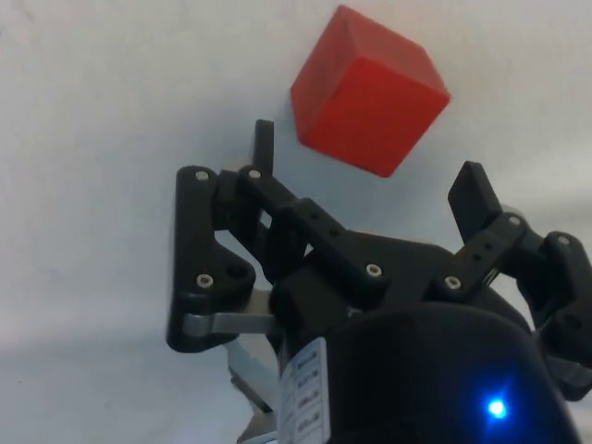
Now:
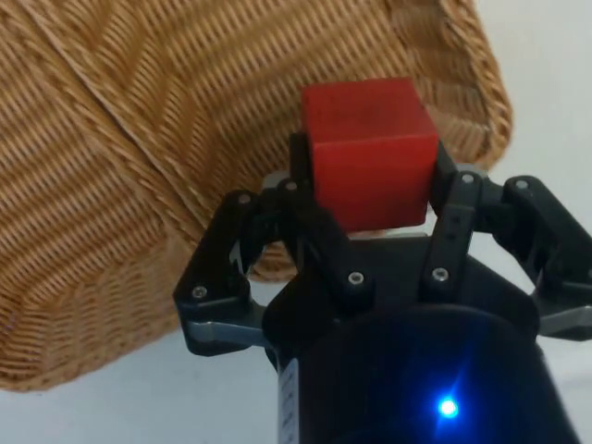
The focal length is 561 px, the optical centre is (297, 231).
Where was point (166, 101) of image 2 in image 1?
out of view
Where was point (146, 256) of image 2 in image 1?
out of view
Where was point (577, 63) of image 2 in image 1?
out of view
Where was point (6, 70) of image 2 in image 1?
out of view
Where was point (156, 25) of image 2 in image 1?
out of view
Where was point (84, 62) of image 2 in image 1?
out of view
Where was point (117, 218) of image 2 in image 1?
out of view
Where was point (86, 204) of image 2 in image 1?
out of view
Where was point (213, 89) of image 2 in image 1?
out of view
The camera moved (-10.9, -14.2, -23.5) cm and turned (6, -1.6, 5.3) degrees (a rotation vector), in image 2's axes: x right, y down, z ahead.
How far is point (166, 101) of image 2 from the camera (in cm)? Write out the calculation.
Match in image 1: out of view, so can't triangulate
Estimated depth ≈ 32.5 cm
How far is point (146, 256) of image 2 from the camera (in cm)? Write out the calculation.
Match in image 1: out of view, so can't triangulate
Estimated depth ≈ 41.6 cm
